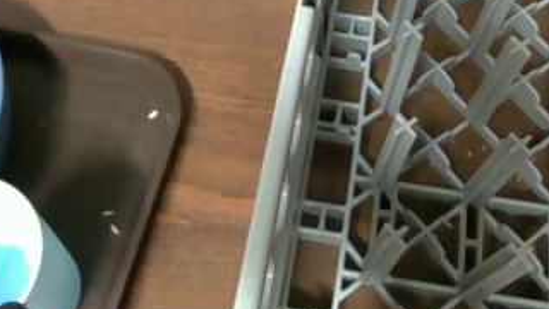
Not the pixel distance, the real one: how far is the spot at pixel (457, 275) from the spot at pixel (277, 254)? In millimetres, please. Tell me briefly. About 110 millimetres.
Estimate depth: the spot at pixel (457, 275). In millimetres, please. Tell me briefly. 299 millimetres from the camera.
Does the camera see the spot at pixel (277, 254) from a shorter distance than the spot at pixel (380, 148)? yes
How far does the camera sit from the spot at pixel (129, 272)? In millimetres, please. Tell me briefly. 323 millimetres from the camera.
